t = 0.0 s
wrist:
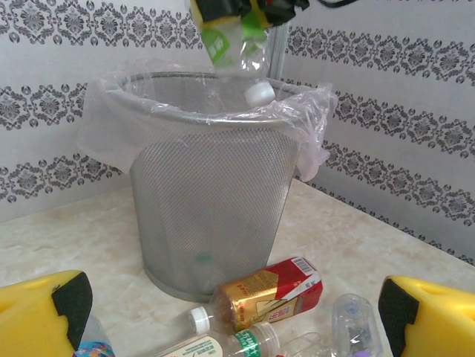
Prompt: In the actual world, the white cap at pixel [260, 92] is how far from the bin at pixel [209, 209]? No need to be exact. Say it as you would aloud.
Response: fourteen centimetres

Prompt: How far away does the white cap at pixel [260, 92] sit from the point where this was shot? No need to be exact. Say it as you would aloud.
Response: thirty-two centimetres

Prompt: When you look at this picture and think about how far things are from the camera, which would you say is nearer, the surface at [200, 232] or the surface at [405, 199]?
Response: the surface at [200, 232]

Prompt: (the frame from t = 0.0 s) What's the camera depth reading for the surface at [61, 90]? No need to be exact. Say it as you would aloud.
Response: fifty-two centimetres

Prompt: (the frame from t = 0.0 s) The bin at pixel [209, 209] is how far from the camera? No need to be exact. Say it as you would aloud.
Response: thirty-three centimetres

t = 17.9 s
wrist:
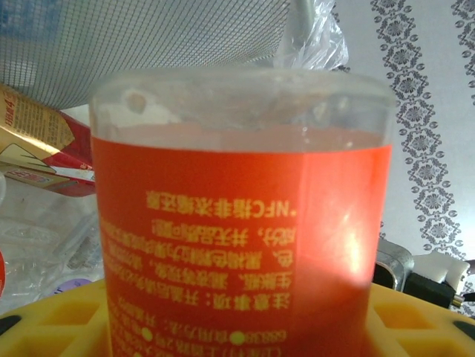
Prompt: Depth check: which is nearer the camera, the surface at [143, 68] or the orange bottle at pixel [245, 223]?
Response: the orange bottle at pixel [245, 223]

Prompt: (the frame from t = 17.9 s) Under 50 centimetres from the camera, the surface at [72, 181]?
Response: yes

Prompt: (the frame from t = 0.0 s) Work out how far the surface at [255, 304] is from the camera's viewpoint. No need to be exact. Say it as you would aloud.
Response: thirty-six centimetres

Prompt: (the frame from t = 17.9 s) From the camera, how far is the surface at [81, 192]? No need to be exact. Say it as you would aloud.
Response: thirty centimetres

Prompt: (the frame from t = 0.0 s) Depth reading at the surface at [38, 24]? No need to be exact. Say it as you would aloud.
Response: forty-six centimetres

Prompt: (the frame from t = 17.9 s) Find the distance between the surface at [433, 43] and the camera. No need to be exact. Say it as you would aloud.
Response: fifty-seven centimetres

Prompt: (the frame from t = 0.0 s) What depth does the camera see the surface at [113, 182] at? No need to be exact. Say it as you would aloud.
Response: sixty-six centimetres

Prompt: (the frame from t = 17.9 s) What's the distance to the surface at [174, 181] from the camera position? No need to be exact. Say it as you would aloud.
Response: five centimetres

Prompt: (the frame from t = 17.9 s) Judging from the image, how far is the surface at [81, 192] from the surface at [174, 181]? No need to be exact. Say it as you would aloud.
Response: twenty-nine centimetres

